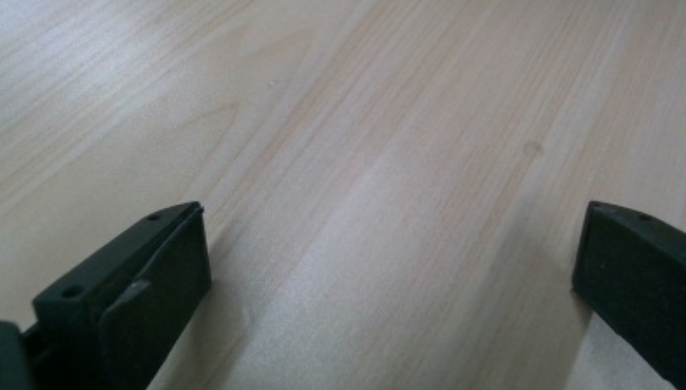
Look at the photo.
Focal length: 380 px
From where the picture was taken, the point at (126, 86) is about 13 centimetres away.
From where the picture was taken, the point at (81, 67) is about 14 centimetres away.
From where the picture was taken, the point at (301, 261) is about 10 centimetres away.
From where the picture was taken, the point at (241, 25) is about 14 centimetres away.
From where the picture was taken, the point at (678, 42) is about 13 centimetres away.
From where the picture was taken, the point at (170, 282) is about 7 centimetres away.
